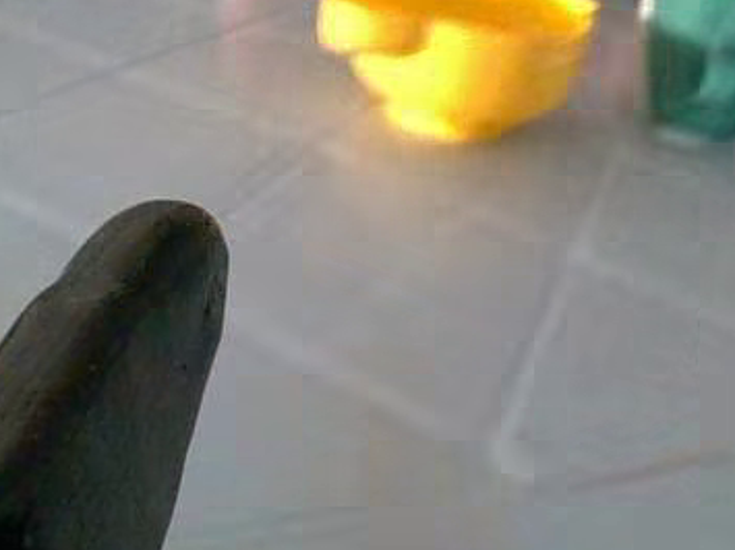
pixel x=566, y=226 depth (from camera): 31 cm
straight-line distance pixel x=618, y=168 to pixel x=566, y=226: 7 cm
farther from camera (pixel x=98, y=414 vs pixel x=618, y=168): pixel x=618, y=168
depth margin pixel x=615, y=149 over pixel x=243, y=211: 9 cm
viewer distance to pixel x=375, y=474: 20 cm
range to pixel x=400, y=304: 26 cm
